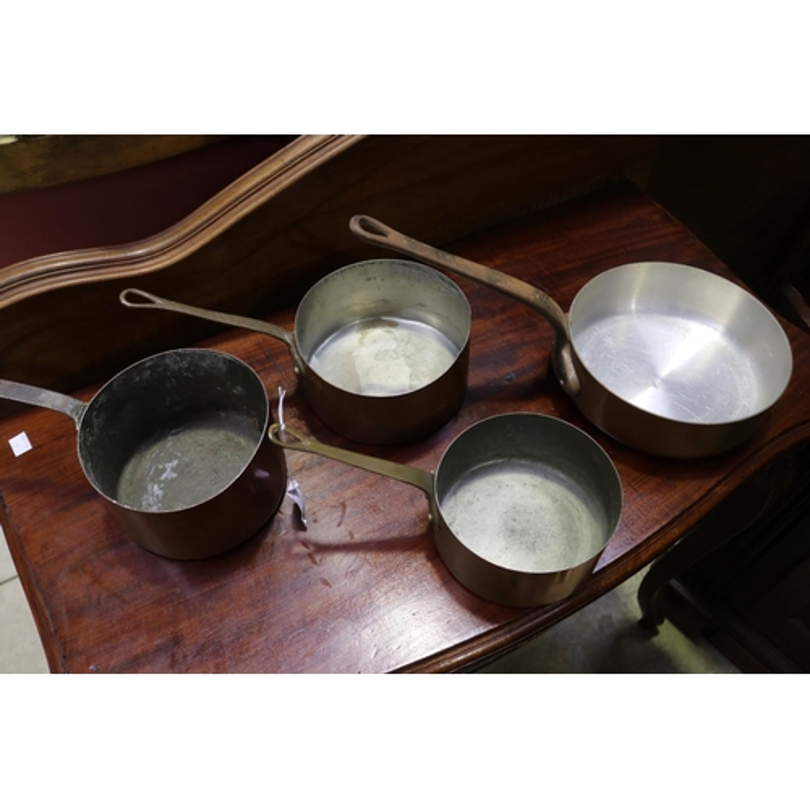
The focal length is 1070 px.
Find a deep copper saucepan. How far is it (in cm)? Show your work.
Location: (370, 347)
Edges: (123, 295), (467, 370)
Apparent size = √((467 - 123)² + (370 - 295)²) = 352 px
True size ≈ 33.8 cm
Depth = focal length · true size / apparent size = 1070 · 33.8 / 352 = 102.7 cm
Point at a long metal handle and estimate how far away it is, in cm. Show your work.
Location: (483, 277)
Edges: (358, 214), (579, 381)
Apparent size = √((579 - 358)² + (381 - 214)²) = 277 px
True size ≈ 25.0 cm
Depth = focal length · true size / apparent size = 1070 · 25.0 / 277 = 96.6 cm
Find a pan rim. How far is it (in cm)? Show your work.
Location: (132, 370)
Edges: (93, 486), (255, 371)
Apparent size = √((255 - 93)² + (486 - 371)²) = 199 px
True size ≈ 17.7 cm
Depth = focal length · true size / apparent size = 1070 · 17.7 / 199 = 95.2 cm
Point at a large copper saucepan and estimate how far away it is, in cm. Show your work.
Location: (648, 349)
Edges: (350, 225), (778, 397)
Apparent size = √((778 - 350)² + (397 - 225)²) = 461 px
True size ≈ 44.3 cm
Depth = focal length · true size / apparent size = 1070 · 44.3 / 461 = 102.8 cm
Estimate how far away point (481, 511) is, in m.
0.950
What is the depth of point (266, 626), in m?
0.888
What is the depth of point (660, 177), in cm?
129.4
